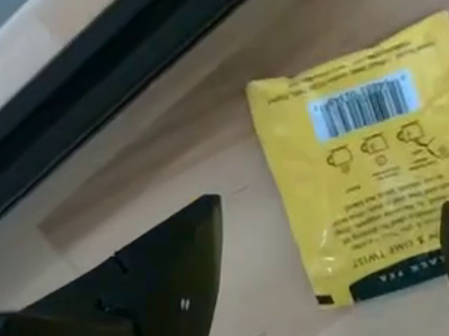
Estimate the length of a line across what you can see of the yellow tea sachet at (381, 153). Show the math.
Physical span: about 7.3 cm
Edges: (346, 54), (426, 279)
Span in pixels = sqrt((426 - 346)^2 + (279 - 54)^2) = 239 px
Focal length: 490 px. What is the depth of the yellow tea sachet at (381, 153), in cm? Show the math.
Distance from the camera = focal length * physical span / span in pixels = 490 * 7.3 / 239 = 15.0 cm
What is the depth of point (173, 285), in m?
0.073
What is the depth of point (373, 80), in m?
0.138
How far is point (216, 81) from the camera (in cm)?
14.4
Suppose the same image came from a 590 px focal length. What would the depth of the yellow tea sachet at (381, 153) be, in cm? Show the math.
Distance from the camera = focal length * physical span / span in pixels = 590 * 7.3 / 239 = 18.0 cm
